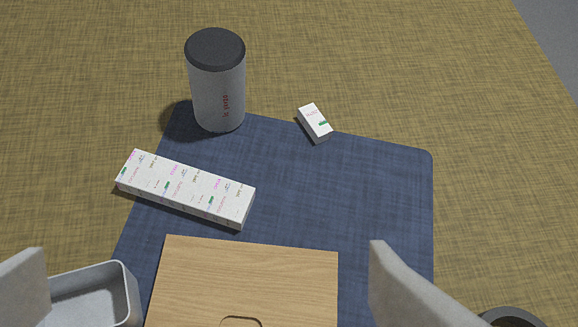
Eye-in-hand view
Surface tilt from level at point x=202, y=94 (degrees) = 90°
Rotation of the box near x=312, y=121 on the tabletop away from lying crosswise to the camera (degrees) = 60°
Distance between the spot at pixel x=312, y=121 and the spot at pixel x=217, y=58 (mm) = 155 mm
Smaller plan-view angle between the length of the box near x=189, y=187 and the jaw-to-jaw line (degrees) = 19°
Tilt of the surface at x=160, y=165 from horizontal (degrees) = 0°
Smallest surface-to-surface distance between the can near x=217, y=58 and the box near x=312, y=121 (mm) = 69 mm
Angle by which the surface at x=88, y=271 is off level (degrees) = 89°
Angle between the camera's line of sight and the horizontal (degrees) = 59°
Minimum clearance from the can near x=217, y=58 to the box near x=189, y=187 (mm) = 65 mm
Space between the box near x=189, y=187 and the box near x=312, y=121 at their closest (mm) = 109 mm
